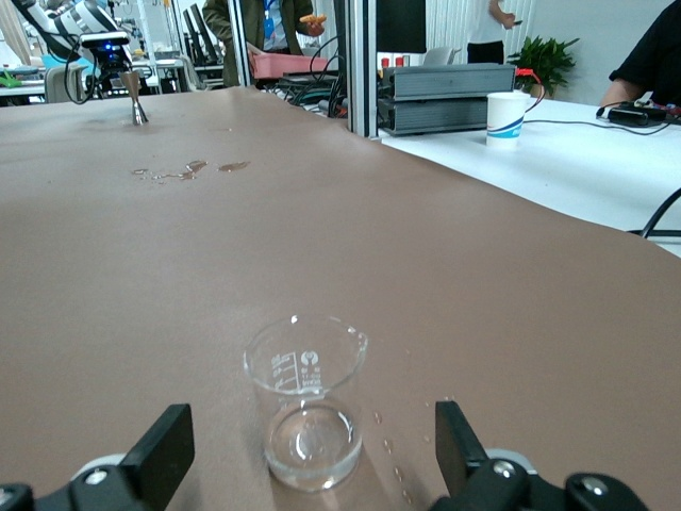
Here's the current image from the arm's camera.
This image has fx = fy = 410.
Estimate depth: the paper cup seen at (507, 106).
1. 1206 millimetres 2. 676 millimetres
2. 676 millimetres
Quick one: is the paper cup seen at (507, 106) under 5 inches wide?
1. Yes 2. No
1. Yes
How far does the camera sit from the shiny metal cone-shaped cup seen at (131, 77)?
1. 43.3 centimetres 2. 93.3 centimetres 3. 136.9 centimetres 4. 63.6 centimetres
2. 93.3 centimetres
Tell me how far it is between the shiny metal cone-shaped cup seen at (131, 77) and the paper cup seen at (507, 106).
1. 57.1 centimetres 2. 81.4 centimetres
2. 81.4 centimetres
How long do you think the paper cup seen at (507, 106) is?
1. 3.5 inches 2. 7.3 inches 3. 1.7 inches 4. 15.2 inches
1. 3.5 inches
